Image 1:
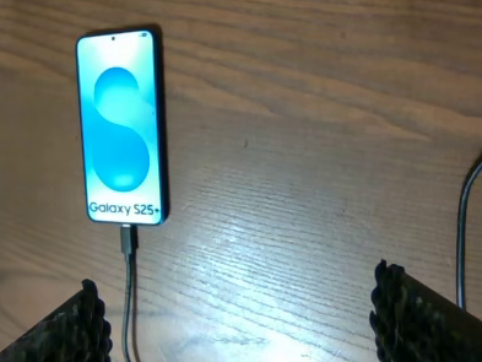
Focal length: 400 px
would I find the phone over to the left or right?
left
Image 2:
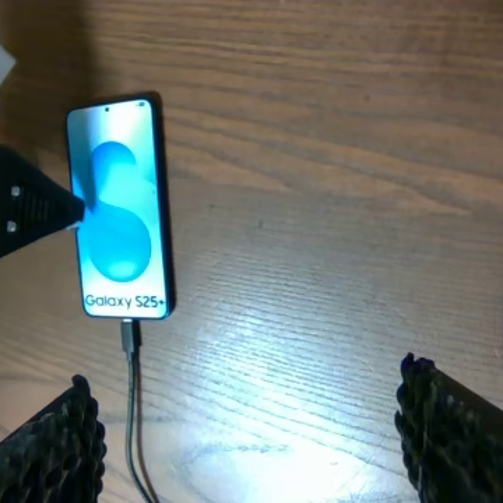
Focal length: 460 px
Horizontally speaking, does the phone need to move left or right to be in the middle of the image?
right
